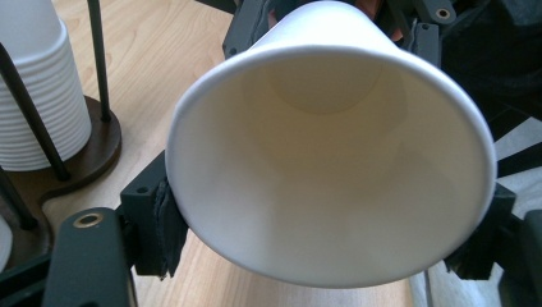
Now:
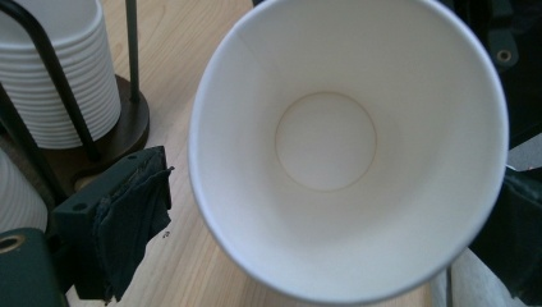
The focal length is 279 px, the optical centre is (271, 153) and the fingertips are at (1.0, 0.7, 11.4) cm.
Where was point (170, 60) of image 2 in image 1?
[142, 81]
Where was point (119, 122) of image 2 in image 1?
[90, 141]
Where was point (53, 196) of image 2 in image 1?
[18, 218]
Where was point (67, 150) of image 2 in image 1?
[33, 171]
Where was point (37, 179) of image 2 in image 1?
[1, 202]
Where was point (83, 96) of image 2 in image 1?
[49, 115]
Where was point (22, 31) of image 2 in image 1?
out of view
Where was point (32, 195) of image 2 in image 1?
out of view
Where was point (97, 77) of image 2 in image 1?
[64, 95]
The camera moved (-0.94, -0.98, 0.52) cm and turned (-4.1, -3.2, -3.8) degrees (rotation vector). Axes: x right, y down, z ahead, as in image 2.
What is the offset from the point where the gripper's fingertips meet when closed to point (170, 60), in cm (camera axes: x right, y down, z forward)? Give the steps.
Match in image 1: (142, 81)
Lens distortion: small
Without the rotation = (142, 81) rotated by (4.1, 3.2, 3.8) degrees = (163, 53)
Parallax in x = 163 - 170 = -7 px, too small to triangulate
Depth ≈ 29.9 cm
Right of the camera = (x - centre x) · depth / focal length = (170 - 271) · 29.9 / 279 = -10.8 cm
Down from the camera = (y - centre y) · depth / focal length = (60 - 153) · 29.9 / 279 = -10.0 cm
From the fingertips = (right, down, depth) - fingertips = (-10.8, -10.0, 29.9) - (1.0, 0.7, 11.4) = (-11.8, -10.7, 18.5) cm
Between the fingers? no
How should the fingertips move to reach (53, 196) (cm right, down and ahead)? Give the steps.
Match in image 1: (18, 218)
Lens distortion: small
Without the rotation = (18, 218) rotated by (4.1, 3.2, 3.8) degrees = (45, 179)
Parallax in y = 179 - 196 = -17 px
Pixels from centre = 179 - 153 = 26 px
Depth = (focal length · move down - pixels from centre · move ahead) / parallax = (279 · (-0.98) - 26 · 0.52) / (-17) = (-273.42 - 13.52) / (-17) = -286.94 / (-17) = 16.9 cm
Right of the camera ≈ -13.4 cm
Down from the camera ≈ 2.6 cm
From the fingertips = (right, down, depth) - fingertips = (-13.4, 2.6, 16.9) - (1.0, 0.7, 11.4) = (-14.4, 1.9, 5.5) cm
Between the fingers? no
